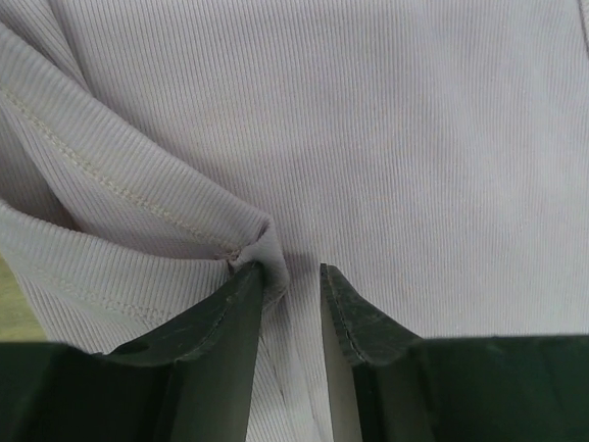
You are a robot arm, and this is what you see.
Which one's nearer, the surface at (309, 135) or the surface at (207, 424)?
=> the surface at (207, 424)
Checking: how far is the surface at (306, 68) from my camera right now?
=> about 5.5 in
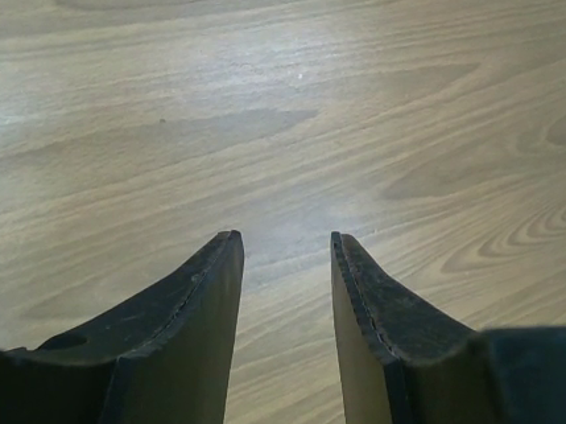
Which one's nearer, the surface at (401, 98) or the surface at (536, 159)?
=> the surface at (401, 98)
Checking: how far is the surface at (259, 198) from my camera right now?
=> about 12.1 in
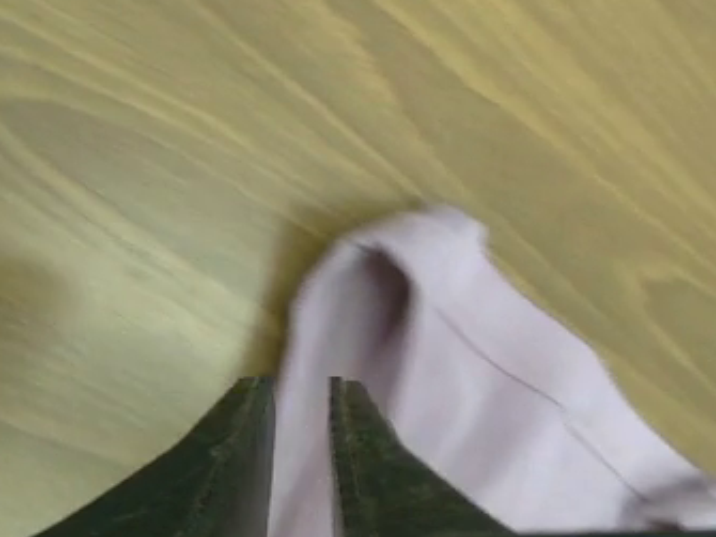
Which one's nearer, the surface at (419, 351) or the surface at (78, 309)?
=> the surface at (78, 309)
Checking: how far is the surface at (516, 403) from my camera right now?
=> about 11.7 in
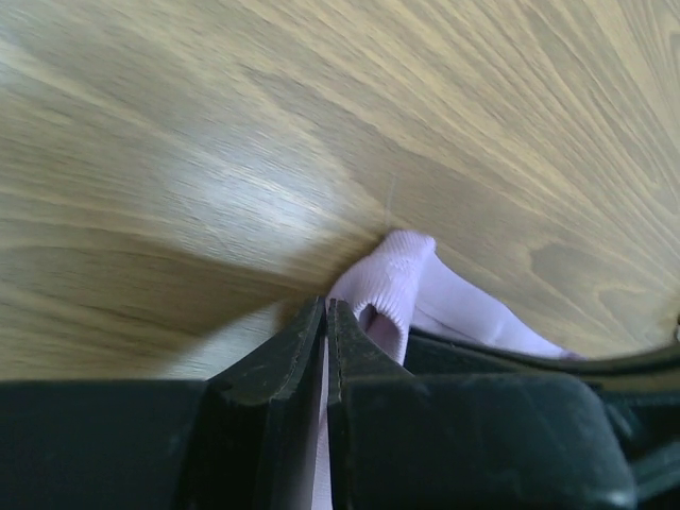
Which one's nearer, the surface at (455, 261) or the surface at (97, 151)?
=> the surface at (97, 151)
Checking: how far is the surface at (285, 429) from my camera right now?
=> about 2.5 in
